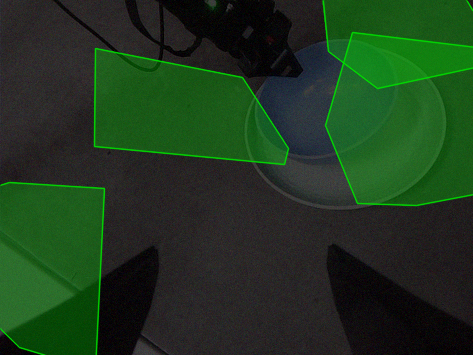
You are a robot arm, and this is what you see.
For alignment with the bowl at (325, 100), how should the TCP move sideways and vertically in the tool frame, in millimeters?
94 mm right, then 16 mm up
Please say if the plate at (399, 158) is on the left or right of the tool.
Right
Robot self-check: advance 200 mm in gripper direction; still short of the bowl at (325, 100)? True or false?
True
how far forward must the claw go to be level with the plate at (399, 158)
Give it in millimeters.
212 mm
